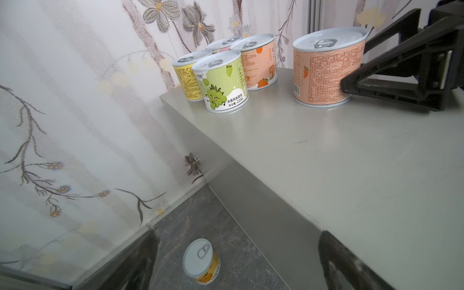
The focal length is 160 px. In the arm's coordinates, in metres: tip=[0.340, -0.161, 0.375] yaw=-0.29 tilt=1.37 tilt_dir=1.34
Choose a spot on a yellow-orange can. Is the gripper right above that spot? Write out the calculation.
Yellow-orange can: at (202, 259)
Where the gripper would land: (242, 249)
Offset right in the picture: about -0.157 m
Offset up in the picture: about 0.096 m (measured in the arm's xy plane; from this camera angle, the point appears below the landing spot)
Picture right, in the arm's axes = (cos(yaw), sin(yaw)) = (cos(-0.29), sin(-0.29)) = (0.958, -0.286)
Picture up, in the arm's axes = (-sin(yaw), cos(yaw)) = (0.286, 0.958)
Move = offset right * picture right + offset up * picture up = -0.157 * (0.958, -0.286) + 0.096 * (0.286, 0.958) = (-0.123, 0.137) m
Target = tip + move = (0.340, -0.161) + (-0.123, 0.137) = (0.217, -0.024) m
Length of the move = sqrt((-0.123)^2 + 0.137^2) = 0.184 m
Lined up (within 0.02 m)? 0.184 >= 0.02, so no
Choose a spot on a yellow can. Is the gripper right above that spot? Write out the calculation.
Yellow can: at (182, 63)
Where the gripper would land: (242, 249)
Offset right in the picture: about -0.078 m
Offset up in the picture: about 0.243 m
Picture right, in the arm's axes = (cos(yaw), sin(yaw)) = (cos(-0.29), sin(-0.29)) = (0.958, -0.286)
Picture up, in the arm's axes = (-sin(yaw), cos(yaw)) = (0.286, 0.958)
Move = offset right * picture right + offset up * picture up = -0.078 * (0.958, -0.286) + 0.243 * (0.286, 0.958) = (-0.005, 0.255) m
Target = tip + move = (0.340, -0.161) + (-0.005, 0.255) = (0.335, 0.094) m
Length of the move = sqrt((-0.005)^2 + 0.255^2) = 0.255 m
Lined up (within 0.02 m)? 0.255 >= 0.02, so no
